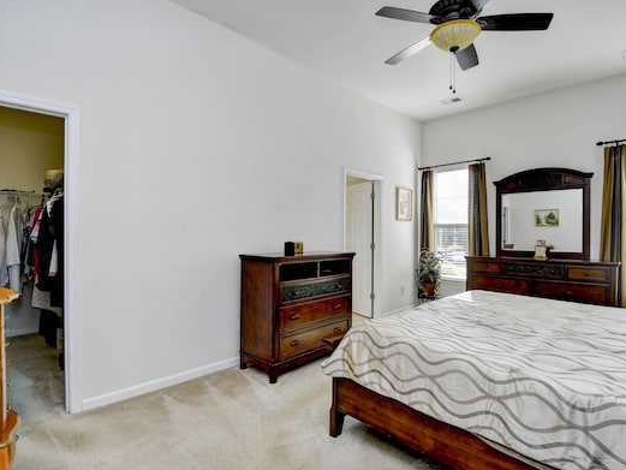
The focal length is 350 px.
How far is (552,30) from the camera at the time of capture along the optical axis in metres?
2.96

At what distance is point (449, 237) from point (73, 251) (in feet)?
15.5

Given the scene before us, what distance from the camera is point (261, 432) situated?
2.21 meters

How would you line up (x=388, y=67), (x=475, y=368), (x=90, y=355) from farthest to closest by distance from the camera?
(x=388, y=67), (x=90, y=355), (x=475, y=368)

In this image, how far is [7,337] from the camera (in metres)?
4.23

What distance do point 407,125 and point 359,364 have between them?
14.6 feet

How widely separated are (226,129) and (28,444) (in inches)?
102

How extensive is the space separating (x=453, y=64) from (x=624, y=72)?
200 centimetres

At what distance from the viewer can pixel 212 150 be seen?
3146 millimetres

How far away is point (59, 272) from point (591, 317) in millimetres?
3935

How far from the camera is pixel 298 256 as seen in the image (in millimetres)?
3091

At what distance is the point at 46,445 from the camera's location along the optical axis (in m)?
2.12

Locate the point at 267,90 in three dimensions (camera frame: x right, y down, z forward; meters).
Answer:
(-0.46, -1.48, 3.55)

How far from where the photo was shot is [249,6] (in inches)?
112

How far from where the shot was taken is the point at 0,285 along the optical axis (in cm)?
366

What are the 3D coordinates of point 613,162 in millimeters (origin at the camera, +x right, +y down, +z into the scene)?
(3432, -824, 3743)

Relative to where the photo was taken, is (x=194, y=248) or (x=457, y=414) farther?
(x=194, y=248)

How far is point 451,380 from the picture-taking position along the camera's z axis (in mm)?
1569

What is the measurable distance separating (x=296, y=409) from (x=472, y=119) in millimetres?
4631

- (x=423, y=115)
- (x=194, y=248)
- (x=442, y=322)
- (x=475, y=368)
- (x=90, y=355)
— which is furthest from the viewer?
(x=423, y=115)

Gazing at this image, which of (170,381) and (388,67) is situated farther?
(388,67)

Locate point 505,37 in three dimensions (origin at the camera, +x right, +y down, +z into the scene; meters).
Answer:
(1.80, -1.84, 3.10)

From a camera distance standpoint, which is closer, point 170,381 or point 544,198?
point 170,381
